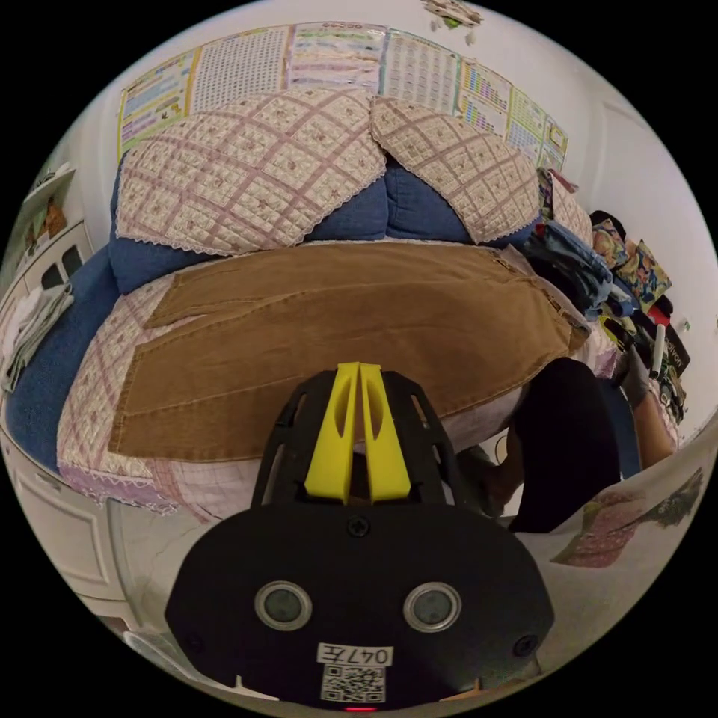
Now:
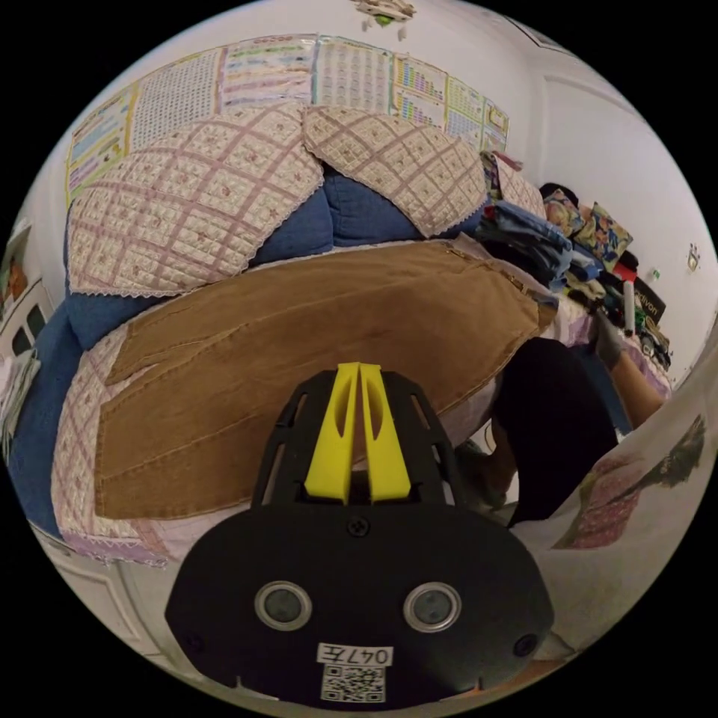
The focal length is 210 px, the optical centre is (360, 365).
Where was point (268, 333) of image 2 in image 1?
[322, 304]
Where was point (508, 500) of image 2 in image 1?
[506, 513]
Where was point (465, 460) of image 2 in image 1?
[469, 465]
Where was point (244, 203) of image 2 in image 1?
[308, 179]
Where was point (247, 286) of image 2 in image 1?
[302, 258]
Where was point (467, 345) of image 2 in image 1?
[501, 351]
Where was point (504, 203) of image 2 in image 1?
[554, 224]
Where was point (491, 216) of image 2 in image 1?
[541, 234]
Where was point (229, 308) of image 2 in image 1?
[283, 276]
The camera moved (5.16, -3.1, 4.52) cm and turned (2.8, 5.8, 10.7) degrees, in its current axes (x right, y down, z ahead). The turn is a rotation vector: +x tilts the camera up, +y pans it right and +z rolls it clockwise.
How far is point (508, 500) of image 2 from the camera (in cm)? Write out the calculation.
Same point in image 1: (506, 513)
Lens distortion: too large to triangulate
Depth by eye ~ 85.3 cm
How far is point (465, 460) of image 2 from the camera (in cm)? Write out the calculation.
Same point in image 1: (469, 465)
Lens distortion: too large to triangulate
Depth by eye ~ 107.3 cm
